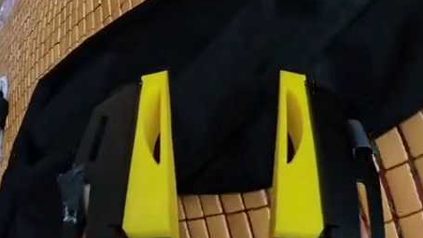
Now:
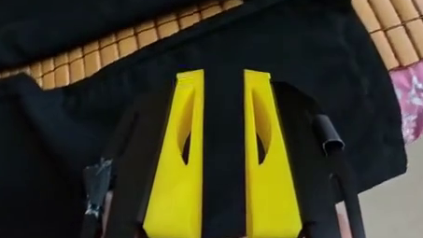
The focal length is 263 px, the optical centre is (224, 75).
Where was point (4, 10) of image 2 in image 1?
[105, 94]
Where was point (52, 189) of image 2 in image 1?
out of view
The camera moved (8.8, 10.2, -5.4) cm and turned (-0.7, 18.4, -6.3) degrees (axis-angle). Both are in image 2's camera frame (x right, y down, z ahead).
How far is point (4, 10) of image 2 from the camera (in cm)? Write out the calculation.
In image 1: (105, 94)
Lens distortion: too large to triangulate
Depth by eye ≈ 32.6 cm
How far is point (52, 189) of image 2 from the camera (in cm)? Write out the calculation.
In image 1: out of view, so can't triangulate
Depth by eye ≈ 24.6 cm
